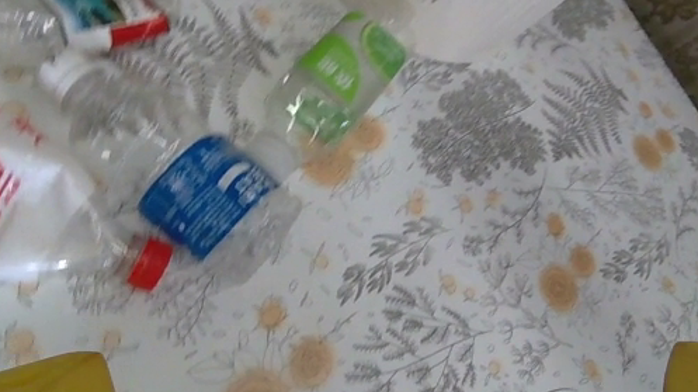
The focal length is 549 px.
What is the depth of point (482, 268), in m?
0.423
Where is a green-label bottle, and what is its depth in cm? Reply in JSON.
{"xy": [335, 98], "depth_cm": 35.4}
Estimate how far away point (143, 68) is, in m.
0.363
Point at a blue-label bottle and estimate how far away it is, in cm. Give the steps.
Position in the image: (208, 206)
Opposite edges: (51, 61), (286, 233)
Size in pixels = √((286 − 51)² + (233 − 61)²) = 291 px
Physical size ≈ 15.7 cm
Distance = focal length × physical size / size in pixels = 549 × 15.7 / 291 = 29.6 cm
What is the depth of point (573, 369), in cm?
42.5
